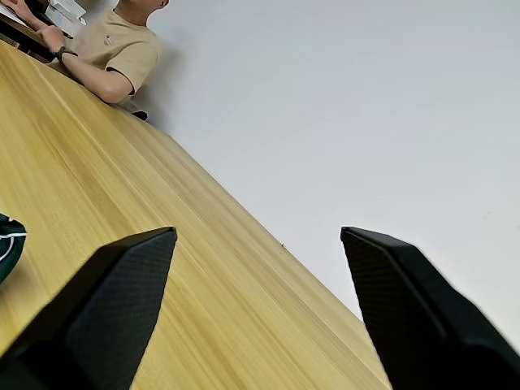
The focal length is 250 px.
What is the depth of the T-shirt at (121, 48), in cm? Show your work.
Physical size ≈ 27.5 cm
Edge pixels: (87, 26), (152, 68)
Apparent size = √((152 − 87)² + (68 − 26)²) = 77 px
Depth = focal length × physical size ÷ apparent size = 250 × 27.5 ÷ 77 = 89.3 cm
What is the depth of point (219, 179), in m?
0.86
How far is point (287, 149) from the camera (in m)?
0.77
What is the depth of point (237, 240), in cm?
54.0
